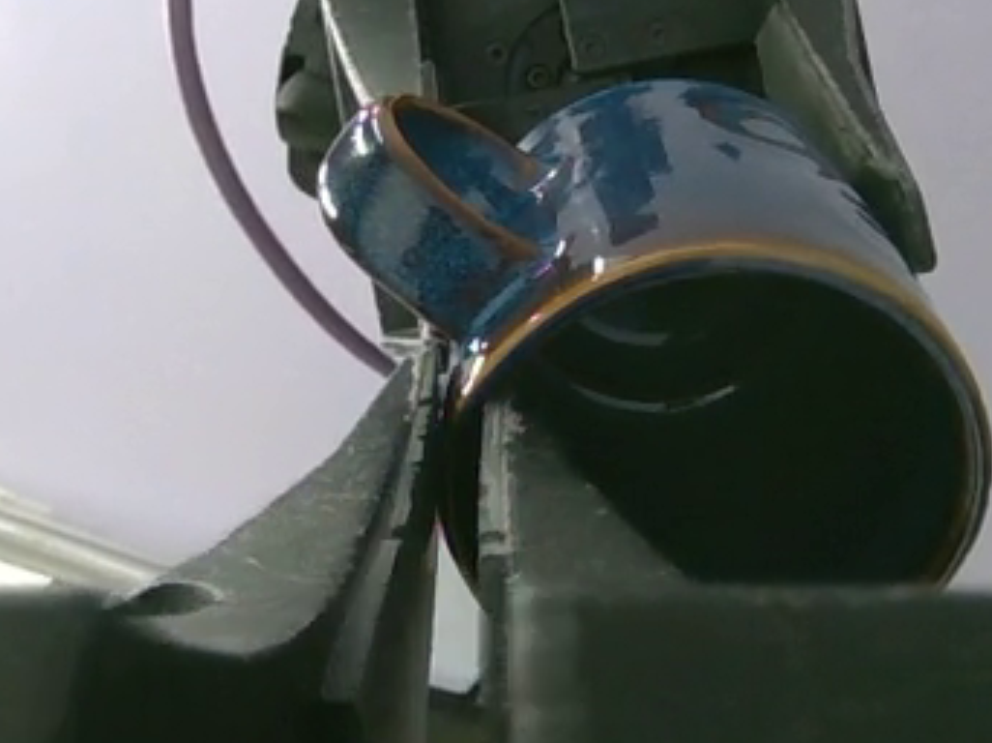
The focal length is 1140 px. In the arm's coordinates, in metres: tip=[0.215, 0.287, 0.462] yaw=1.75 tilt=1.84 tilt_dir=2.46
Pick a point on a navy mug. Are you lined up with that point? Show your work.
Navy mug: at (717, 338)
Going straight down, the gripper lands at: (823, 517)
Offset right in the image: about 0.017 m (measured parallel to the ground, though from here the point appears left of the landing spot)
Offset up in the image: about 0.017 m
Image right, in the arm's axes = (cos(yaw), sin(yaw)) = (cos(1.75), sin(1.75)) = (-0.178, 0.984)
Image up, in the arm's axes = (-sin(yaw), cos(yaw)) = (-0.984, -0.178)
Move = offset right * image right + offset up * image up = 0.017 * (-0.178, 0.984) + 0.017 * (-0.984, -0.178) = (-0.020, 0.014) m
Goal = tip + move = (0.215, 0.287) + (-0.020, 0.014) = (0.195, 0.301) m
Distance to move = sqrt((-0.020)^2 + 0.014^2) = 0.024 m
Lined up (within 0.02 m)? 0.024 >= 0.02, so no
